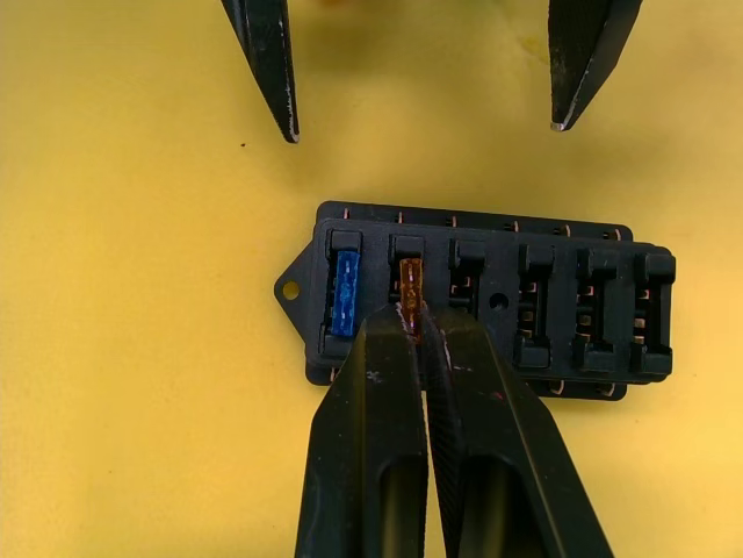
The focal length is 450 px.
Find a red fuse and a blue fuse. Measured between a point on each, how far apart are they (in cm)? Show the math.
Red fuse: at (411, 267), depth ≈ 10.8 cm
Blue fuse: at (346, 272), depth ≈ 10.7 cm
Gap across the image ≈ 1.5 cm
Depth gap = 10.8 − 10.7 = 0.1 cm
Total distance = √(gap across the image² + depth gap²) = √(1.5² + 0.1²) = 1.5 cm
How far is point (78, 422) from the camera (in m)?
0.12
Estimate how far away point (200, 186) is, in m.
0.13
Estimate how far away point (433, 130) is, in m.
0.14
